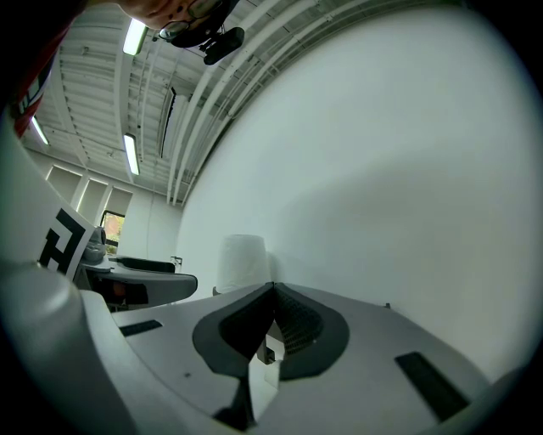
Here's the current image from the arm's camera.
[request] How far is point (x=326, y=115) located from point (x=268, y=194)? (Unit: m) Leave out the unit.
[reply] 0.256
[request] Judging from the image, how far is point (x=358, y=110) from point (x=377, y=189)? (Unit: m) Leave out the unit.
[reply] 0.191
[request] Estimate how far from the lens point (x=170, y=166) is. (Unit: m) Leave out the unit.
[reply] 1.898
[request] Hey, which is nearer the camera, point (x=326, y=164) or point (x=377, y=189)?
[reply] point (x=377, y=189)
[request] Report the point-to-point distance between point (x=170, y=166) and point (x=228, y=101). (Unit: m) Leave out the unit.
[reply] 1.635
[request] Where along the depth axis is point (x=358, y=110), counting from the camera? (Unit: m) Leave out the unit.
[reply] 0.192
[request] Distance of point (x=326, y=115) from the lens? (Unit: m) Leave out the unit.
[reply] 0.258
